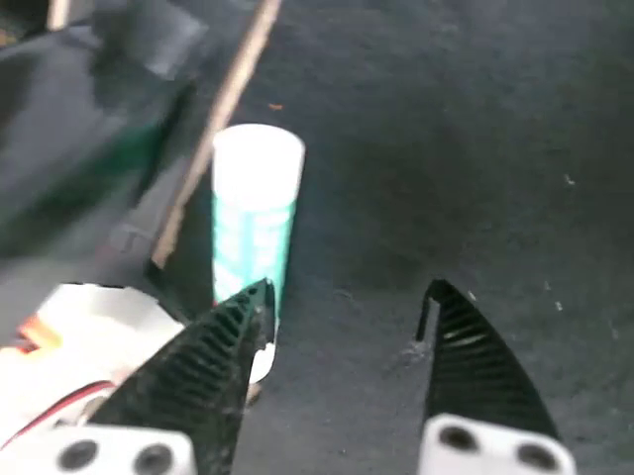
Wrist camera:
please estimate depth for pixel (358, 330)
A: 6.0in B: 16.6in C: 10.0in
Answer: A
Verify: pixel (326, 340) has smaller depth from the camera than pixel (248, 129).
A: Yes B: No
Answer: B
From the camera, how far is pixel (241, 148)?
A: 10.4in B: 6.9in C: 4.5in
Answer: C
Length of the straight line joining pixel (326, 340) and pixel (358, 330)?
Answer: 0.5in
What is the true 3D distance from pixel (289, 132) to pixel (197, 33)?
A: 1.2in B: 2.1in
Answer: A
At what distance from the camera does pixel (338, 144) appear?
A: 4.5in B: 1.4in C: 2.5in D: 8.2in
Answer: A
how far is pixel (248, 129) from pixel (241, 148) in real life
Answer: 0.2in
